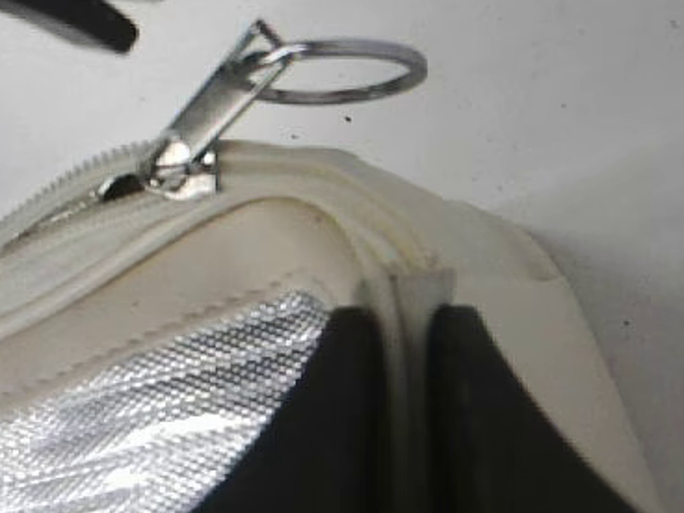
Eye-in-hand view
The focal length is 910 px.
Prompt: Camera-to-spot at pixel (428,419) range in centimeters? Number only.
Response: 10.7

Prompt: Depth reading at the spot at pixel (649,49) in centimeters? Number only.
Response: 22.5

Prompt: Can you tell if the spot at pixel (590,52) is more than 40 centimetres away from the camera?
Response: No

